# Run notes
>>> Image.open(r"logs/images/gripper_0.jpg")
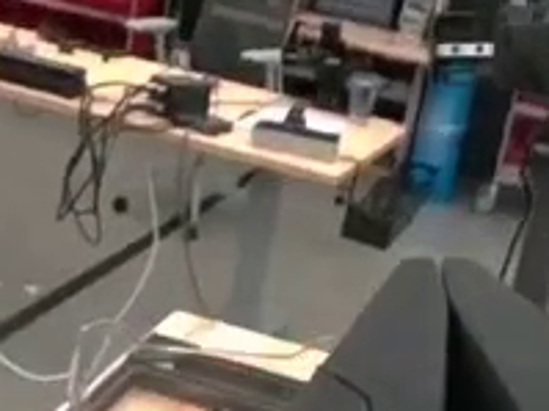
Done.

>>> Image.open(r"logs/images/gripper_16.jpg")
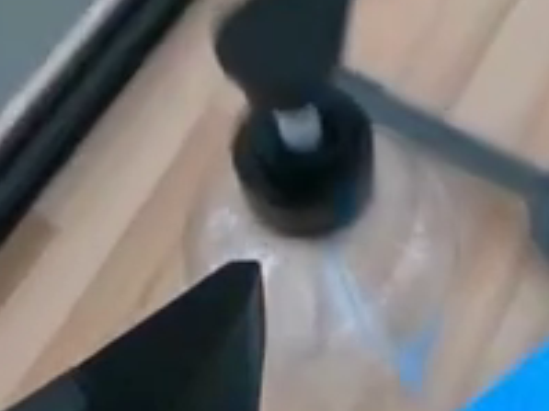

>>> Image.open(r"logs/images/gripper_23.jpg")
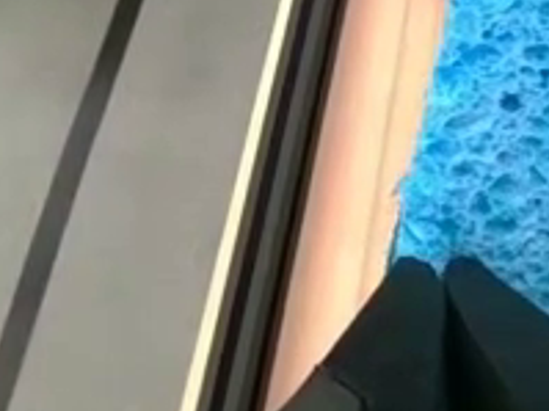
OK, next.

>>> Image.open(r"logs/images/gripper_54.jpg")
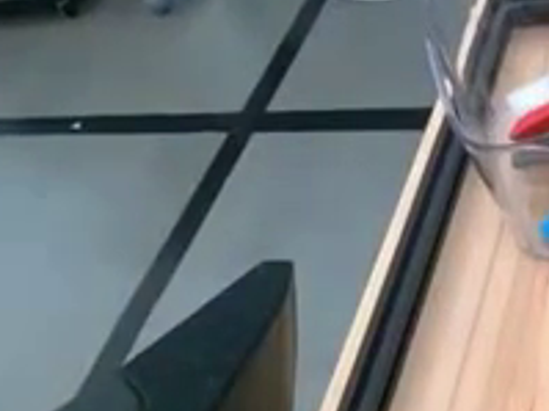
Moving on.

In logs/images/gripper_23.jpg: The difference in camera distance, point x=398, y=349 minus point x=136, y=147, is -1.64 metres.
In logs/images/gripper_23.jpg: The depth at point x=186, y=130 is 1.68 metres.
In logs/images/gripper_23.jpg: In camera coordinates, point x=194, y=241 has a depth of 1.55 metres.
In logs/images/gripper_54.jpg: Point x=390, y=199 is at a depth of 1.80 metres.
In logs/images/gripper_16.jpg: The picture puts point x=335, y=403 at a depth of 0.33 metres.
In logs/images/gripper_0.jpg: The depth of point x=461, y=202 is 4.59 metres.
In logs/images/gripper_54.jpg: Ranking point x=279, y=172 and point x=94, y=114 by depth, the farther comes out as point x=94, y=114.
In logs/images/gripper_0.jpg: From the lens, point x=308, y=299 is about 3.23 metres away.
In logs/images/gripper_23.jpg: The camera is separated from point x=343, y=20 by 0.44 metres.
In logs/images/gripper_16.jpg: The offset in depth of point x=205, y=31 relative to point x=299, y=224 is 0.22 metres.
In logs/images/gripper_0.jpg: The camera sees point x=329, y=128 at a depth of 2.40 metres.
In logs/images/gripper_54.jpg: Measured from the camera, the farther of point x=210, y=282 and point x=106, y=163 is point x=106, y=163.
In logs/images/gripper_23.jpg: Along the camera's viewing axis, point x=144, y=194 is 1.66 metres out.
